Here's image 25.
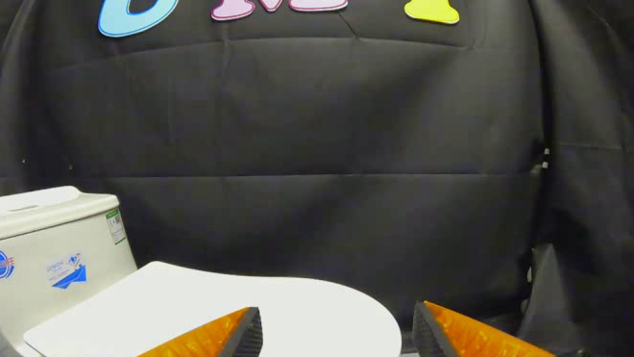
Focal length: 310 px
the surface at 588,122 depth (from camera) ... 58.6 cm
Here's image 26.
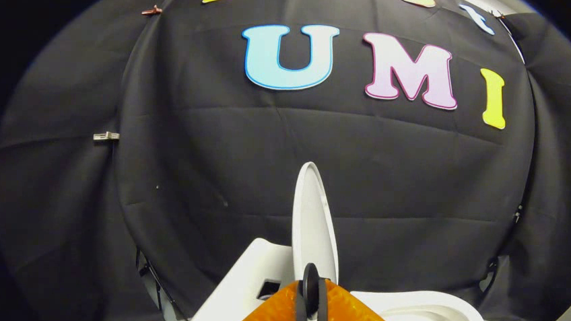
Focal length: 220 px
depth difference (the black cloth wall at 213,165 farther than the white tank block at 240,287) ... 40.6 cm
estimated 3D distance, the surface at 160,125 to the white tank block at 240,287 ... 69.6 cm
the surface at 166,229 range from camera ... 77.5 cm
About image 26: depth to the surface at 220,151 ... 71.4 cm
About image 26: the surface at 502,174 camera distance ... 61.9 cm
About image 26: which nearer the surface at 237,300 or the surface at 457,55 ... the surface at 237,300
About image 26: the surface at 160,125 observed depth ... 72.6 cm
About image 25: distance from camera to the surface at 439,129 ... 75.4 cm
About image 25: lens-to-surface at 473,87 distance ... 74.0 cm
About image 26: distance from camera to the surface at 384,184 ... 68.8 cm
